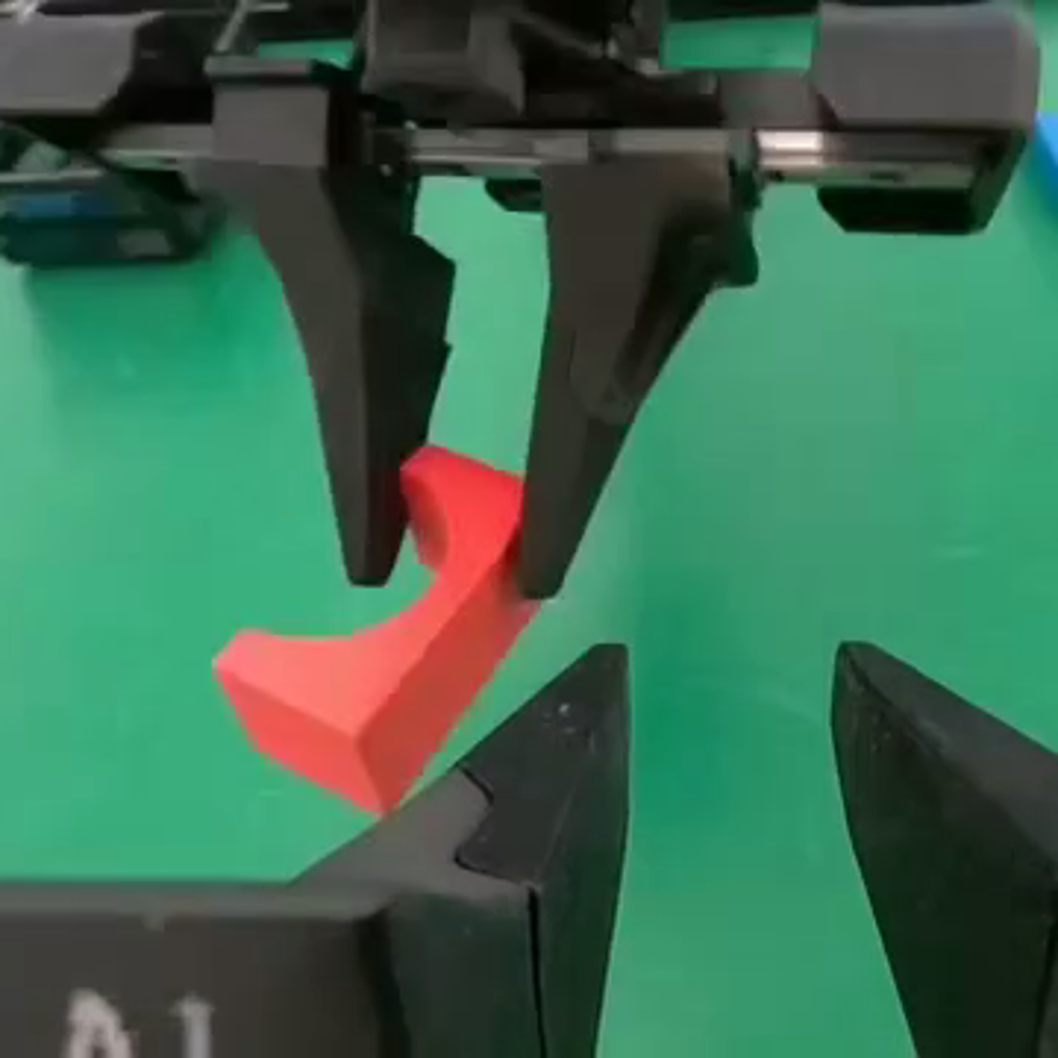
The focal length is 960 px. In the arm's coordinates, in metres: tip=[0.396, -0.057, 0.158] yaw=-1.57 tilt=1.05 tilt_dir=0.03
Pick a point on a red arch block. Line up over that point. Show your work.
Red arch block: pixel (351, 703)
Spot straight below the gripper: (715, 1030)
Error right in the picture ≈ -0.059 m
Error up in the picture ≈ 0.022 m
Picture right, in the arm's axes = (cos(yaw), sin(yaw)) = (cos(-1.57), sin(-1.57)) = (0.001, -1.000)
Picture up, in the arm's axes = (-sin(yaw), cos(yaw)) = (1.000, 0.001)
Move = error right * picture right + error up * picture up = -0.059 * (0.001, -1.000) + 0.022 * (1.000, 0.001) = (0.022, 0.059) m
Target = tip + move = (0.396, -0.057) + (0.022, 0.059) = (0.418, 0.002) m
Distance to move = sqrt(0.022^2 + 0.059^2) = 0.063 m
Lined up before the move (within 0.02 m)? 0.063 >= 0.02, so no
